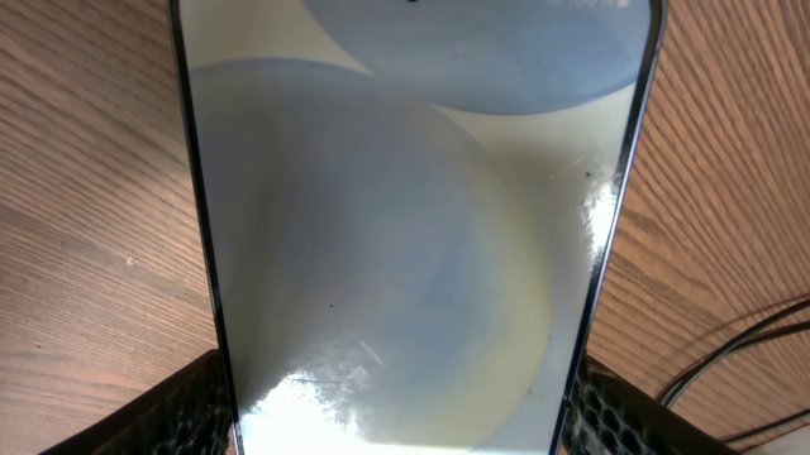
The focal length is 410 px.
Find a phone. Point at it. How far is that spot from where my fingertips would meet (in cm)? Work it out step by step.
Where the fingertips would meet: pixel (402, 373), depth: about 9.5 cm
Phone: pixel (414, 128), depth: about 6.6 cm
Forward = object depth - fingertip depth = 6.6 - 9.5 = -2.9 cm
Right of the fingertips: about 0.2 cm
Down from the fingertips: about -5.0 cm
Total distance = sqrt(forward^2 + right^2 + down^2) = sqrt((-2.9)^2 + 0.2^2 + (-5.0)^2) = 5.8 cm
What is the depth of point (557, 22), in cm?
6.0
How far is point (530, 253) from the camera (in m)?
0.07
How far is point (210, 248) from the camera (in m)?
0.08
